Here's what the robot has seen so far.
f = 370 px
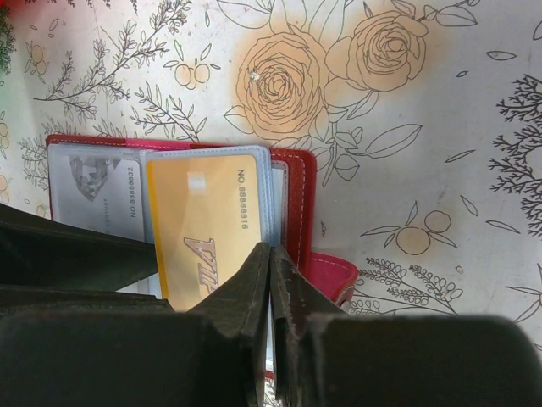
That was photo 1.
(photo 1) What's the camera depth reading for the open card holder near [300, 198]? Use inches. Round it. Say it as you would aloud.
Six inches.
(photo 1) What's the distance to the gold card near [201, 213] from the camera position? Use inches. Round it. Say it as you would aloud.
Six inches.
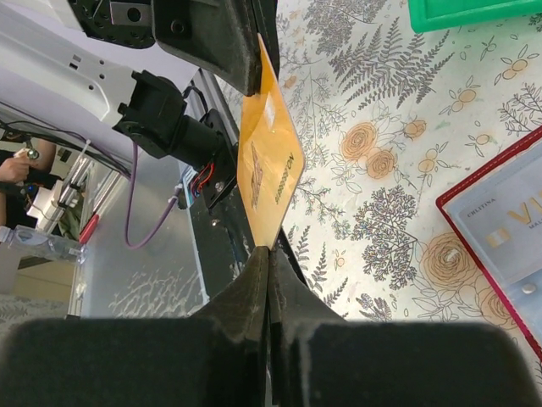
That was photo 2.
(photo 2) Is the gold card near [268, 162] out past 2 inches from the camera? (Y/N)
Y.
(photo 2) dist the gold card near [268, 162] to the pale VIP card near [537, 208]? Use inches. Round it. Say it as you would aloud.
Seven inches.
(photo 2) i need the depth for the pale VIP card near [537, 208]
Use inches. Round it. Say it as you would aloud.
Eight inches.
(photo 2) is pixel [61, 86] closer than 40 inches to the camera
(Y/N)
Y.
